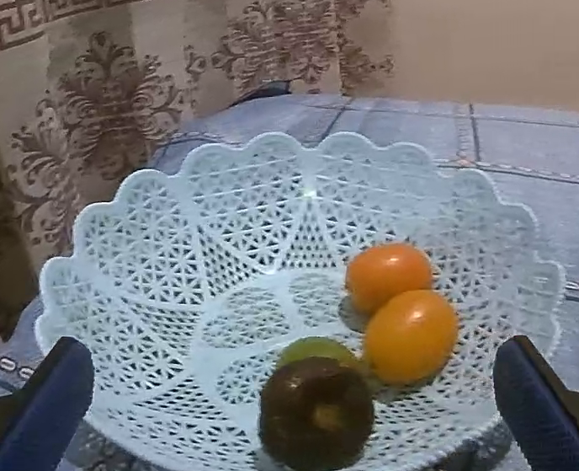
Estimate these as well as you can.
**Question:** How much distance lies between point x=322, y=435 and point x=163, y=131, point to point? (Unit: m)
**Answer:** 0.343

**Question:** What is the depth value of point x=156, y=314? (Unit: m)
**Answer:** 0.246

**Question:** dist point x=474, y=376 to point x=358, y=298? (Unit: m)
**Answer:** 0.065

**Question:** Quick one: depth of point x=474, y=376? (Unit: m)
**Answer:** 0.194

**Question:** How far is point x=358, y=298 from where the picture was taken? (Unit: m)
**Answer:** 0.235

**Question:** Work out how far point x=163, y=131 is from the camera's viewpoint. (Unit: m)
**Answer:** 0.438

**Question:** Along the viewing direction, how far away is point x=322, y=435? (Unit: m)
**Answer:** 0.156

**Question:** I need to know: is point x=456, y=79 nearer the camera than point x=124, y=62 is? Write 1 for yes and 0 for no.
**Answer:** 0

